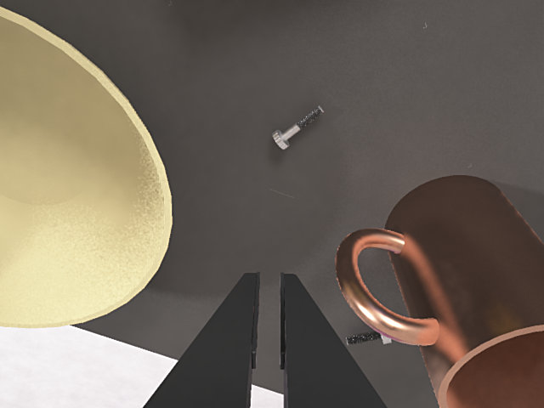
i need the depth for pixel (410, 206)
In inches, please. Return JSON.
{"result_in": 9}
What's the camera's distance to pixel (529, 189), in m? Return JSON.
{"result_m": 0.24}
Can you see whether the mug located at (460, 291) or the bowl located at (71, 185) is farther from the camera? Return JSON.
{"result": "bowl"}
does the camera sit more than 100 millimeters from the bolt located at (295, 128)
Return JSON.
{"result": true}
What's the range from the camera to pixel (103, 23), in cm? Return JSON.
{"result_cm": 19}
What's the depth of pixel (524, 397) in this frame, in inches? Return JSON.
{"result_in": 8}
